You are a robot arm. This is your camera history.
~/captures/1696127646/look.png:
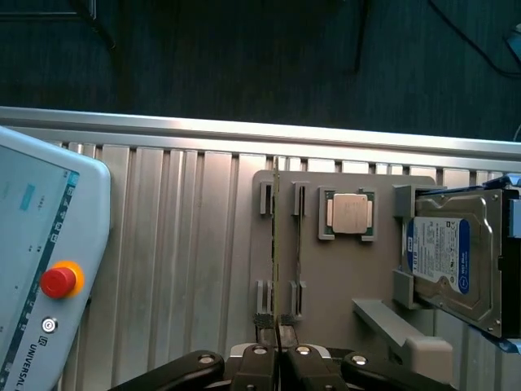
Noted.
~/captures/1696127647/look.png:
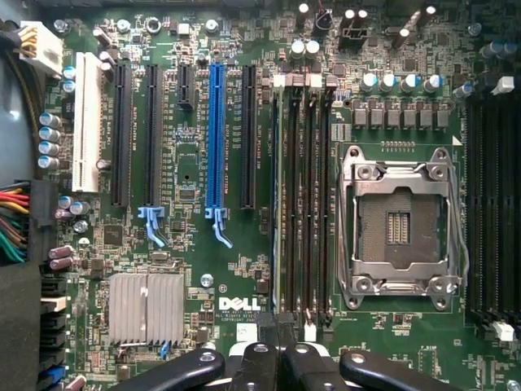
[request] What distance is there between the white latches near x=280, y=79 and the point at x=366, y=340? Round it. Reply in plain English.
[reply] The estimated distance from the point at x=366, y=340 to the white latches near x=280, y=79 is 7 inches.
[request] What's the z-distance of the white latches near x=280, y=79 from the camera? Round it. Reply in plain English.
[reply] The distance from the camera to the white latches near x=280, y=79 is 7 inches.
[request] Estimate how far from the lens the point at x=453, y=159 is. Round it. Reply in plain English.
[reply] The camera is separated from the point at x=453, y=159 by 8 inches.
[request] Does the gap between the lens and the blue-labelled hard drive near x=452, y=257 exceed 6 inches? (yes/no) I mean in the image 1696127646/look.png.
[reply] yes
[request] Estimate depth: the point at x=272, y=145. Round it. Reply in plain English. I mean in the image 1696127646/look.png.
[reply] The distance between the lens and the point at x=272, y=145 is 15 inches.
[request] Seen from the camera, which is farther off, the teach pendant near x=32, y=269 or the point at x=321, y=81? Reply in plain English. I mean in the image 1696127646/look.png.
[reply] Between the teach pendant near x=32, y=269 and the point at x=321, y=81, the greater distance from the camera belongs to the point at x=321, y=81.
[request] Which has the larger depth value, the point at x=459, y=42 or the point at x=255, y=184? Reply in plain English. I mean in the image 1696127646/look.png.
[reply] Between the point at x=459, y=42 and the point at x=255, y=184, the more distant from the lens is the point at x=459, y=42.
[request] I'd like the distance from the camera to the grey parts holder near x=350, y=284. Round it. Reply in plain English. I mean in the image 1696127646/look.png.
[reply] The camera sees the grey parts holder near x=350, y=284 at a depth of 14 inches.
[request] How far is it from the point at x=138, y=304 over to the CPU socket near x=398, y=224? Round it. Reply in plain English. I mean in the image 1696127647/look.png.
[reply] The direct distance between the point at x=138, y=304 and the CPU socket near x=398, y=224 works out to 7 inches.
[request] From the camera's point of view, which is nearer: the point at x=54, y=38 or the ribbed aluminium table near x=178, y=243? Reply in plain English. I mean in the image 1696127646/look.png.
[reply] Comparing the point at x=54, y=38 with the ribbed aluminium table near x=178, y=243, the nearer to the camera is the ribbed aluminium table near x=178, y=243.
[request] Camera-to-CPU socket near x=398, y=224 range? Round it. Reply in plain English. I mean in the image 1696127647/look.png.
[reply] Seen from the camera, the CPU socket near x=398, y=224 lies at a depth of 8 inches.
